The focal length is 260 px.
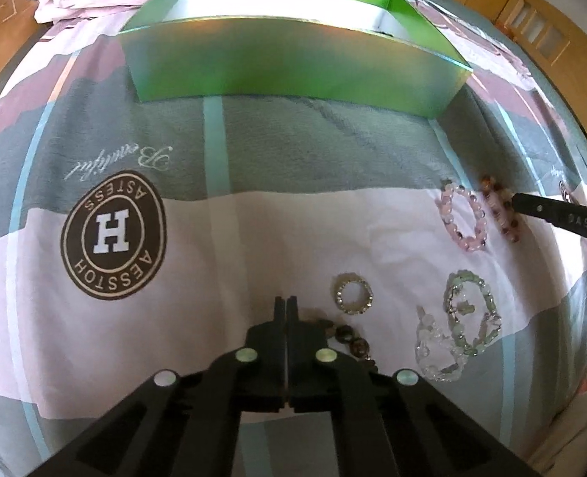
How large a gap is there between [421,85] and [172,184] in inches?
8.15

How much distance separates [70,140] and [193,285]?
0.166 metres

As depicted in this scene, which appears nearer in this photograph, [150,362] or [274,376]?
[274,376]

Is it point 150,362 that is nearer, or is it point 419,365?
point 150,362

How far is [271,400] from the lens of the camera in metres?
0.065

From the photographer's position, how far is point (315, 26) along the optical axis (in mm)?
125

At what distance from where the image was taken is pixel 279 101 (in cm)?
18.5

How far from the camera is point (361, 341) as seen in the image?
135 mm

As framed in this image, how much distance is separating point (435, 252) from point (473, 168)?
0.115 m

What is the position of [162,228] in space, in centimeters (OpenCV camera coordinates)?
(-7.6, -0.6, 13.8)

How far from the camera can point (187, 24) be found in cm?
11.1

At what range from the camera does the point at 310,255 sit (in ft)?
0.486

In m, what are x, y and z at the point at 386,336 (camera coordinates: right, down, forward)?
(0.055, 0.058, 0.140)

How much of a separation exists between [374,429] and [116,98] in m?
0.267

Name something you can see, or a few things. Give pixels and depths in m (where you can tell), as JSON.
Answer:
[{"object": "reddish-brown bracelet", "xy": [500, 207]}, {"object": "pale green bracelet", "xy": [472, 314]}, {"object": "pink bracelet", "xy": [462, 218]}, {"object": "dark brown bracelet", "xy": [347, 337]}, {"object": "bedspread", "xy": [240, 239], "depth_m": 0.145}, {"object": "clear bracelet", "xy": [438, 352]}]

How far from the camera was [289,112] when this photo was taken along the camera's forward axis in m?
0.182

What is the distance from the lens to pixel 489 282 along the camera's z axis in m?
0.165

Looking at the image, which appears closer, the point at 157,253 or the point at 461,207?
the point at 157,253
